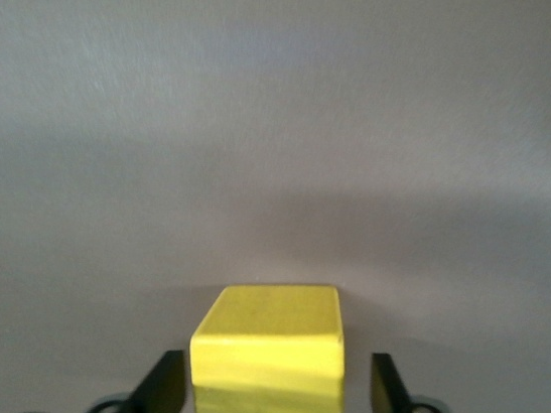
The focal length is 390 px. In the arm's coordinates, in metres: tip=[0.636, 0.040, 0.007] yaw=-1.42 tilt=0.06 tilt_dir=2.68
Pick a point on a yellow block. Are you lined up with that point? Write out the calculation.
Yellow block: pixel (267, 347)
Where the gripper would land: (281, 369)
Gap right in the picture ≈ -0.001 m
Gap up in the picture ≈ 0.027 m
Picture right, in the arm's axes = (cos(yaw), sin(yaw)) = (cos(-1.42), sin(-1.42)) = (0.150, -0.989)
Picture up, in the arm's axes = (-sin(yaw), cos(yaw)) = (0.989, 0.150)
Move = gap right × picture right + gap up × picture up = -0.001 × (0.150, -0.989) + 0.027 × (0.989, 0.150) = (0.027, 0.005) m
Goal = tip + move = (0.636, 0.040) + (0.027, 0.005) = (0.663, 0.045) m
Distance to move = √(0.027² + 0.005²) = 0.027 m
Lined up (within 0.02 m)? 0.027 ≥ 0.02, so no
